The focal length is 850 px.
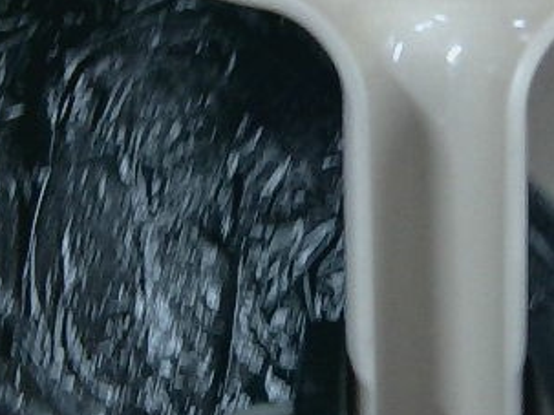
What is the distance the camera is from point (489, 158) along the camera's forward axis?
14.2 centimetres

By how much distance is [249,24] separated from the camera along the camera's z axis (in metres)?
0.34

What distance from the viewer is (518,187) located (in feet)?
0.47

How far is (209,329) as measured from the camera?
357 millimetres

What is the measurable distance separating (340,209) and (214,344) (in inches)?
3.04

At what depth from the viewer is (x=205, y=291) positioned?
0.36m

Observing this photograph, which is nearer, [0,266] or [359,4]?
[359,4]

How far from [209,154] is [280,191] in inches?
1.29

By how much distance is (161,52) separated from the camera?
349mm

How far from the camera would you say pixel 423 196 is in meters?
0.15

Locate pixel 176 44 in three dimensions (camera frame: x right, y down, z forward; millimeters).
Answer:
(-41, -66, 348)

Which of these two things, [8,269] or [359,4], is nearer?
[359,4]

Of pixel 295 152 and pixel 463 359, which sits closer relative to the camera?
pixel 463 359

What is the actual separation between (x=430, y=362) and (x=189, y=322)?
0.709 feet

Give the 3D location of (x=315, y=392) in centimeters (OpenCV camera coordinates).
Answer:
(0.6, 2.8, 12.8)

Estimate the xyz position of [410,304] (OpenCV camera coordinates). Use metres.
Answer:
(0.024, 0.017, 0.151)

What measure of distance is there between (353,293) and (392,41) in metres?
0.04

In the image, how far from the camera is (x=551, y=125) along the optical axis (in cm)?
36.8

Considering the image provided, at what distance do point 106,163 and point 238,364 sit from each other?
99 mm

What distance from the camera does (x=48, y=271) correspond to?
35.8 cm

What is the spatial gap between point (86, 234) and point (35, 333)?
0.05 metres
